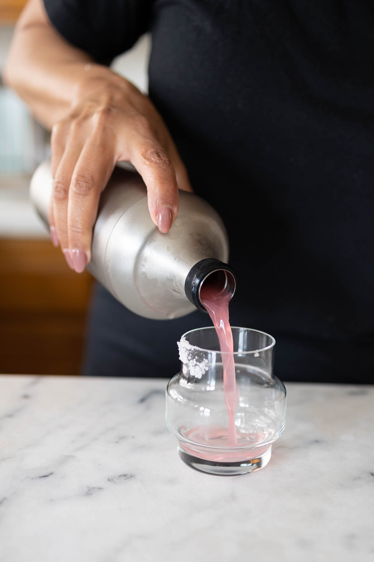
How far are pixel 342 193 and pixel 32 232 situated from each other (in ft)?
4.95

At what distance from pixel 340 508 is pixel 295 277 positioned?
40cm

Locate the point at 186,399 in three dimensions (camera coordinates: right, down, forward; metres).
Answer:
(0.00, 0.13, 0.58)

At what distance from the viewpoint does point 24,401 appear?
27.6 inches

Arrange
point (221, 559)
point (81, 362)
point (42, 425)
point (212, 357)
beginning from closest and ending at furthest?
1. point (221, 559)
2. point (212, 357)
3. point (42, 425)
4. point (81, 362)

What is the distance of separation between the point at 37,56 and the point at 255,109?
1.24 feet

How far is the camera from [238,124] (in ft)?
2.54

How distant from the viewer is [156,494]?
1.66 ft

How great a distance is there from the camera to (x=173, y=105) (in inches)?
31.7

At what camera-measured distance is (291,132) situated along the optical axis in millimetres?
765

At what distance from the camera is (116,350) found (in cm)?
92

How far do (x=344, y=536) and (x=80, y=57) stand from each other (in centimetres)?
77

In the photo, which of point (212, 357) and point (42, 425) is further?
point (42, 425)

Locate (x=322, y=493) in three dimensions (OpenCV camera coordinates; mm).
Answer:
(129, 201, 515)

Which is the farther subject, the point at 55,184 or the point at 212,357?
the point at 55,184

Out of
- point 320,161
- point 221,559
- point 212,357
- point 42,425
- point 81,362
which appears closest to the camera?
point 221,559

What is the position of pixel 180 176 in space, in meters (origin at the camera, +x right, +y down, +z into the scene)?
(-0.01, -0.14, 0.73)

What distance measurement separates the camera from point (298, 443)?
614 mm

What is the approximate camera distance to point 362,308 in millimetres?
839

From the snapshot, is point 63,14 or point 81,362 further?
point 81,362

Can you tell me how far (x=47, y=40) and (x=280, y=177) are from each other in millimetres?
447

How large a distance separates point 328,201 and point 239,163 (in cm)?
14

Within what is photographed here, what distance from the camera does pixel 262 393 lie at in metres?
0.60
